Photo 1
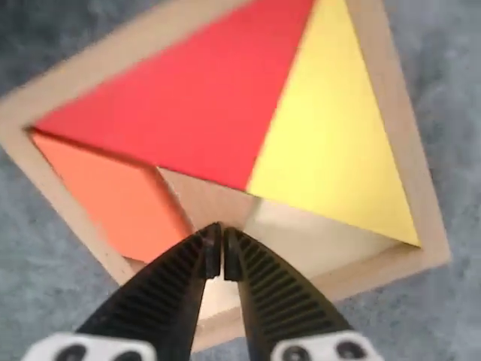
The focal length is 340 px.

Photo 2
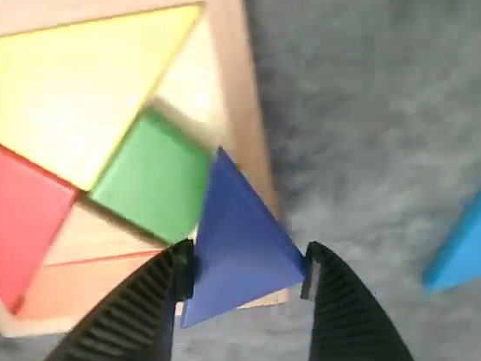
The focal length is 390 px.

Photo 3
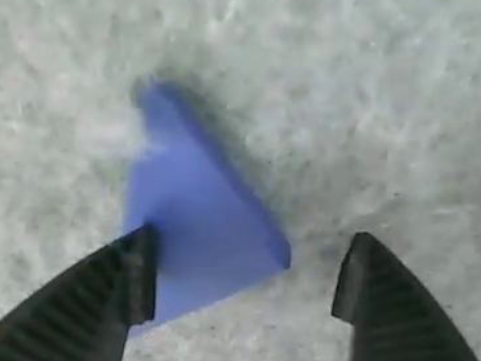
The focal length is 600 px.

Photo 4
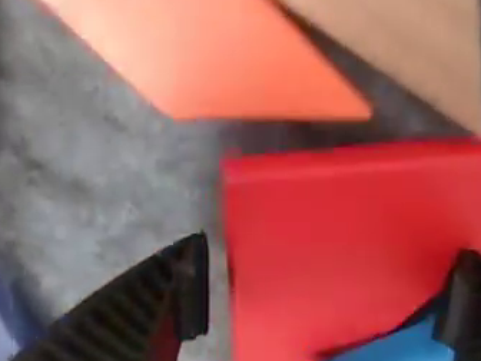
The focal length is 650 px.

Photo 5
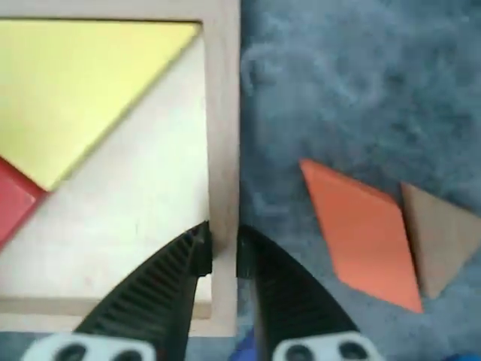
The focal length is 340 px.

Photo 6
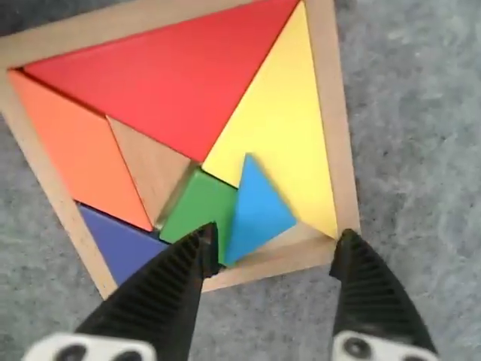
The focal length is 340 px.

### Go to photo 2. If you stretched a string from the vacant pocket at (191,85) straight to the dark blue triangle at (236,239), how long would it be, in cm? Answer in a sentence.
The vacant pocket at (191,85) and the dark blue triangle at (236,239) sit about 4.9 centimeters from each other.

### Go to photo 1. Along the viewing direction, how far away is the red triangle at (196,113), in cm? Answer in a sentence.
From the lens, the red triangle at (196,113) is about 10.7 centimeters away.

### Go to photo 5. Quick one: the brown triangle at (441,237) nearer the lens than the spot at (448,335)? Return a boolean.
True

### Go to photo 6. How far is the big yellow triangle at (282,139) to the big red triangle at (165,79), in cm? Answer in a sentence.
The straight-line distance between the big yellow triangle at (282,139) and the big red triangle at (165,79) is 5.0 centimeters.

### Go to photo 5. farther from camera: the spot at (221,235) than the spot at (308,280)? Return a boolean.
True

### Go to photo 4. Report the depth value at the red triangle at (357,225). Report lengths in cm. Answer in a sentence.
Along the camera's viewing axis, the red triangle at (357,225) is 11.6 centimeters out.

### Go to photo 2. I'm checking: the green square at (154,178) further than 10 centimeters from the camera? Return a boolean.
True

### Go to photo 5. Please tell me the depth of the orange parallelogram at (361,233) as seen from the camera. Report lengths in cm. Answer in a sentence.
Along the camera's viewing axis, the orange parallelogram at (361,233) is 11.5 centimeters out.

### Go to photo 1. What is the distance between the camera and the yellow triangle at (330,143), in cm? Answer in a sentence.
Along the camera's viewing axis, the yellow triangle at (330,143) is 11.2 centimeters out.

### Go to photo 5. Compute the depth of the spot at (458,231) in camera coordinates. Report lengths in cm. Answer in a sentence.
The spot at (458,231) lies at roughly 11.4 centimeters from the camera.

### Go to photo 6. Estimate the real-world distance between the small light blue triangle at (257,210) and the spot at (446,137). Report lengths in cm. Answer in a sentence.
The actual distance between the small light blue triangle at (257,210) and the spot at (446,137) is close to 9.2 centimeters.

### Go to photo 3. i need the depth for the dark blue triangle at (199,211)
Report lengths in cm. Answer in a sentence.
The dark blue triangle at (199,211) sits 11.4 centimeters from the camera.

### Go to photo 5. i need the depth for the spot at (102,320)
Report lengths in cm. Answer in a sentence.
Looking through the camera, the spot at (102,320) is about 8.2 centimeters away.

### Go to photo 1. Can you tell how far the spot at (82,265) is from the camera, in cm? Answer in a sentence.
The distance between the lens and the spot at (82,265) is 14.0 centimeters.

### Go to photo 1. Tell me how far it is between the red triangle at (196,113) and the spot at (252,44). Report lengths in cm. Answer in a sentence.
The spot at (252,44) lies at a distance from the red triangle at (196,113) of about 2.7 centimeters.

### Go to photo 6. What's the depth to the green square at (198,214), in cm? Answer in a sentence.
Measured from the camera, the green square at (198,214) is 14.7 centimeters away.

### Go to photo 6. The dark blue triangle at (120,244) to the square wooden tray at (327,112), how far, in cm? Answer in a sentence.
The 3D distance between the dark blue triangle at (120,244) and the square wooden tray at (327,112) comes to 10.4 centimeters.

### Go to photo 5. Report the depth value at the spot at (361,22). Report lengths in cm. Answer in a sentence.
Relative to the camera, the spot at (361,22) sits at a depth of 9.6 centimeters.

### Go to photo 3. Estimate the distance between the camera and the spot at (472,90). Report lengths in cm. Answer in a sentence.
The distance between the lens and the spot at (472,90) is 10.7 centimeters.

